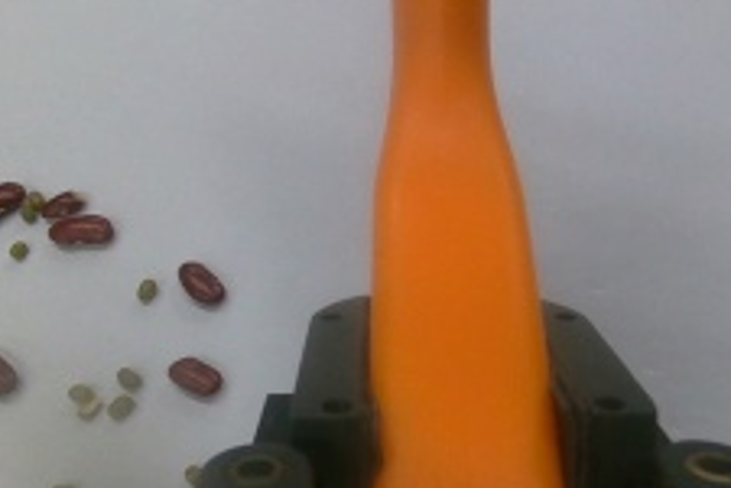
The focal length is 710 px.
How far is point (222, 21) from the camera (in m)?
0.217
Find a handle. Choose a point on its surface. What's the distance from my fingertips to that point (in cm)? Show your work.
Where the fingertips would meet: pixel (434, 368), depth ≈ 11.2 cm
Handle: pixel (456, 330), depth ≈ 8.5 cm
Ahead = object depth - fingertip depth = 8.5 - 11.2 = -2.7 cm
Right of the fingertips ≈ 0.0 cm
Down from the fingertips ≈ -0.7 cm
Distance = √(ahead² + right² + down²) = √((-2.7)² + 0.0² + (-0.7)²) = 2.8 cm
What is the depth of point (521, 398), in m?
0.082
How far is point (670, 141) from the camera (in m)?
0.183
